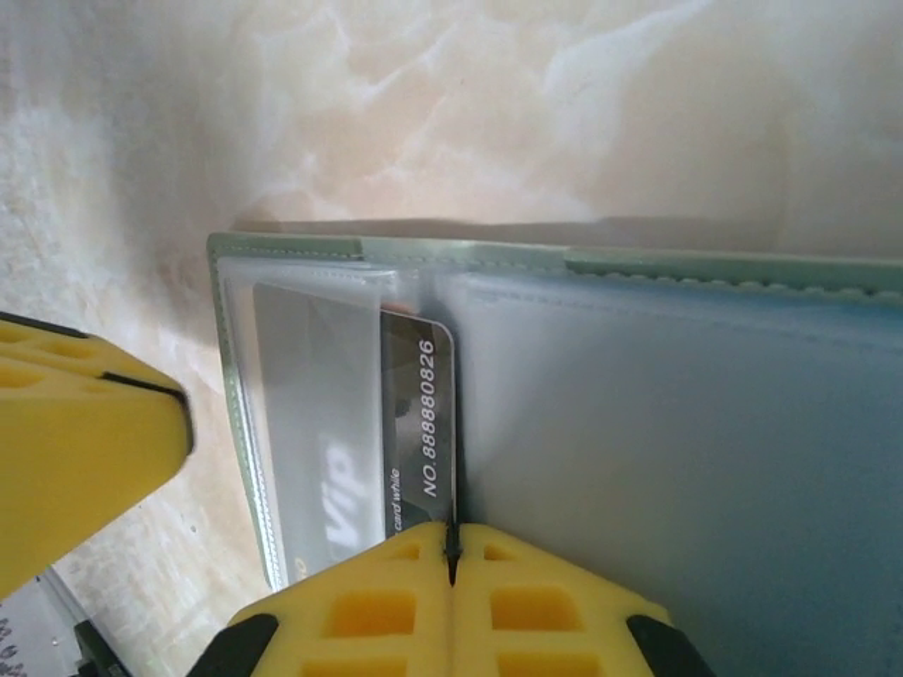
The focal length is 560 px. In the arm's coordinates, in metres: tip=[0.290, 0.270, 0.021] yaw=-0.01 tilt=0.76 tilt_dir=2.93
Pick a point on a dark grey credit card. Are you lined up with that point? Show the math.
Dark grey credit card: at (418, 346)
Where the gripper would land if it went straight down: (482, 534)
Error right in the picture ≈ -0.013 m
Error up in the picture ≈ 0.033 m
Picture right, in the arm's axes = (cos(yaw), sin(yaw)) = (cos(-0.01), sin(-0.01)) = (1.000, -0.010)
Picture up, in the arm's axes = (-sin(yaw), cos(yaw)) = (0.010, 1.000)
Move = error right * picture right + error up * picture up = -0.013 * (1.000, -0.010) + 0.033 * (0.010, 1.000) = (-0.013, 0.033) m
Target = tip + move = (0.290, 0.270) + (-0.013, 0.033) = (0.277, 0.303) m
Length of the move = sqrt((-0.013)^2 + 0.033^2) = 0.035 m
Lined up (within 0.02 m)? 0.035 >= 0.02, so no
